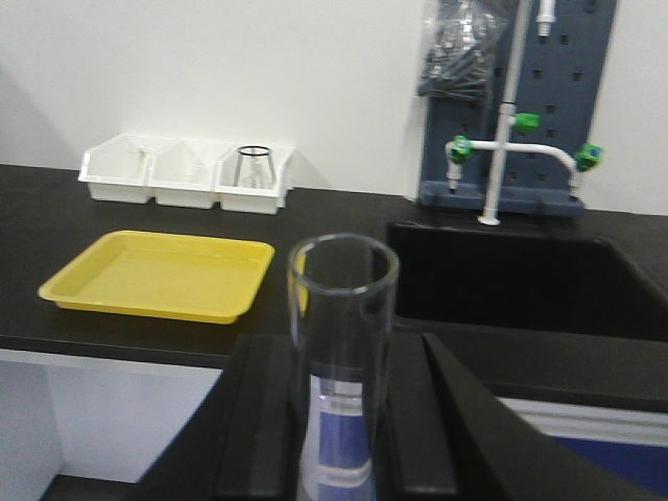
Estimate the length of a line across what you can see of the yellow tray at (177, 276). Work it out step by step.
Actual span ≈ 34.1 cm
Edges: (66, 266), (259, 284)
Span in pixels = √((259 - 66)² + (284 - 266)²) = 194 px
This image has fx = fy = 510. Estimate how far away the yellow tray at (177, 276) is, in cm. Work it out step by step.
Distance = focal length × actual span / span in pixels = 510 × 34.1 / 194 = 89.6 cm
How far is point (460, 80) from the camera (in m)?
1.223
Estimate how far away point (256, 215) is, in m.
1.250
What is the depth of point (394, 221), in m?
1.263
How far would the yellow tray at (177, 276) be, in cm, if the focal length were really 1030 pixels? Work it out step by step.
Distance = focal length × actual span / span in pixels = 1030 × 34.1 / 194 = 181.0 cm
